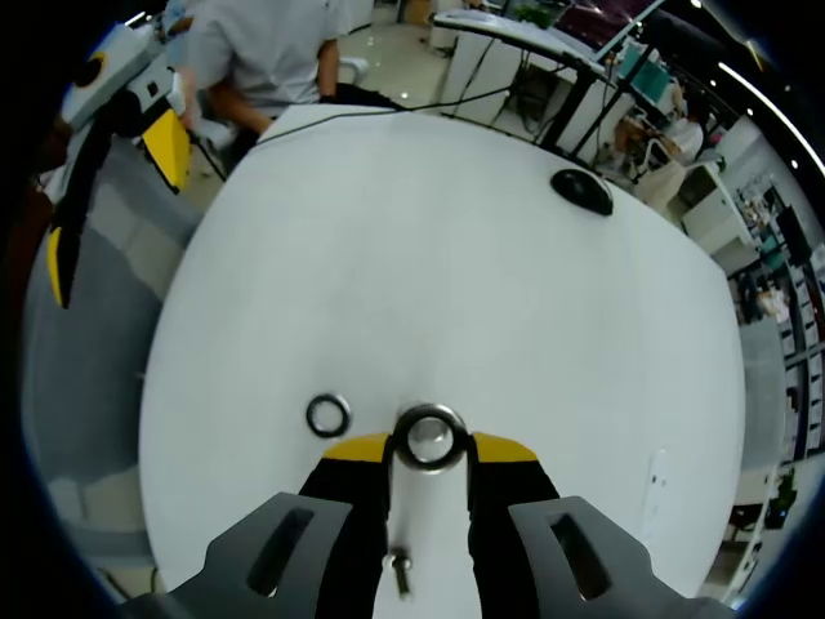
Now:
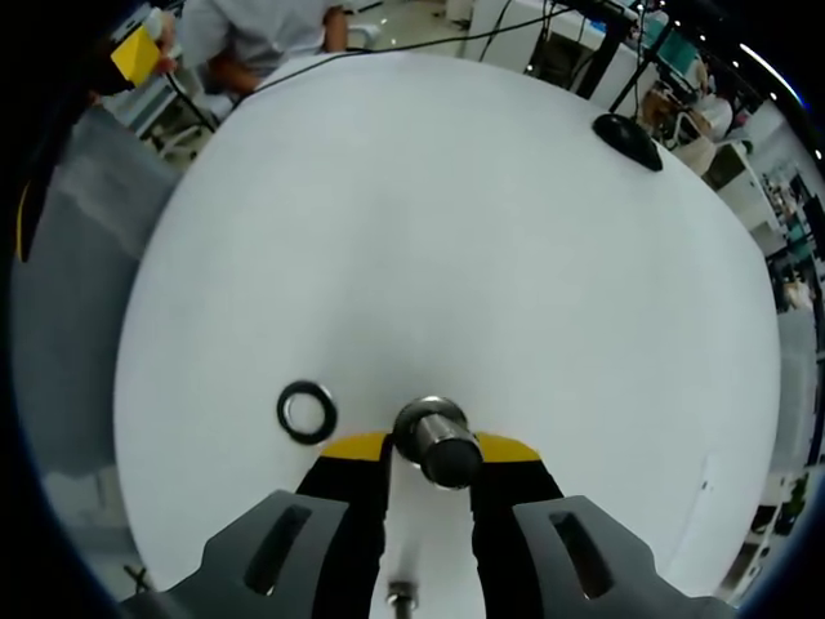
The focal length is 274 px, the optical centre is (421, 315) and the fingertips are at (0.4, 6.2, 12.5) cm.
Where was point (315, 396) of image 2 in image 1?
[335, 403]
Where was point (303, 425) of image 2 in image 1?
[325, 425]
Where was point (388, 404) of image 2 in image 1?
[389, 409]
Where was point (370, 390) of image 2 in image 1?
[375, 399]
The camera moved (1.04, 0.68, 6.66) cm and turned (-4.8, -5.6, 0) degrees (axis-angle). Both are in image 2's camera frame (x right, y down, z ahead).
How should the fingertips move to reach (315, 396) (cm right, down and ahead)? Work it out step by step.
In image 1: (335, 403)
Lens distortion: small
Without the rotation = (335, 403) rotated by (4.8, 5.6, 0) degrees = (365, 376)
Disparity in x = 365 − 315 = 50 px
Pixels from centre = 365 − 421 = -56 px
Depth = (focal length × move right − pixels from centre × move ahead) / disparity = (274 × 1.04 − (-56) × 6.66) / 50 = (284.96 − (-372.96)) / 50 = 657.92 / 50 = 13.2 cm
Right of the camera ≈ -5.6 cm
Down from the camera ≈ 4.3 cm
Offset = (right, down, depth) − fingertips = (-5.6, 4.3, 13.2) − (0.4, 6.2, 12.5) = (-6.0, -1.9, 0.7) cm
If I closed now, would that point be between the fingertips? no
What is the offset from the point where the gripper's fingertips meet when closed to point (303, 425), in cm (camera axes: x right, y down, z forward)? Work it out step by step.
In image 1: (325, 425)
Lens distortion: noticeable, but triangulation still works here
Without the rotation = (325, 425) rotated by (4.8, 5.6, 0) degrees = (356, 396)
Disparity in x = 356 − 303 = 53 px
Pixels from centre = 356 − 421 = -65 px
Depth = (focal length × move right − pixels from centre × move ahead) / disparity = (274 × 1.04 − (-65) × 6.66) / 53 = (284.96 − (-432.9)) / 53 = 717.86 / 53 = 13.5 cm
Right of the camera ≈ -6.6 cm
Down from the camera ≈ 6.2 cm
Offset = (right, down, depth) − fingertips = (-6.6, 6.2, 13.5) − (0.4, 6.2, 12.5) = (-7.0, 0.0, 1.0) cm
If I closed now, would that point be between the fingertips? no
